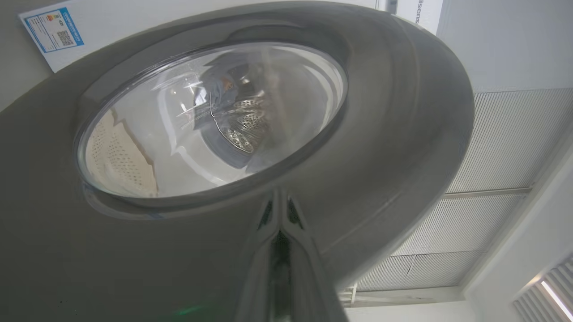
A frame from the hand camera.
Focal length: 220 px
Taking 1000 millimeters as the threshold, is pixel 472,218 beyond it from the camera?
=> yep
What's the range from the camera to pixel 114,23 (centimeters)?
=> approx. 39 centimeters
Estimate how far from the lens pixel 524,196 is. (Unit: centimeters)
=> approx. 158 centimeters
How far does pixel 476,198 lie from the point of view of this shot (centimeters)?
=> approx. 160 centimeters
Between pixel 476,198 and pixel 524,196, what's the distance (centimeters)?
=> approx. 39 centimeters
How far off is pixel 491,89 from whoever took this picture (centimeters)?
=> approx. 123 centimeters
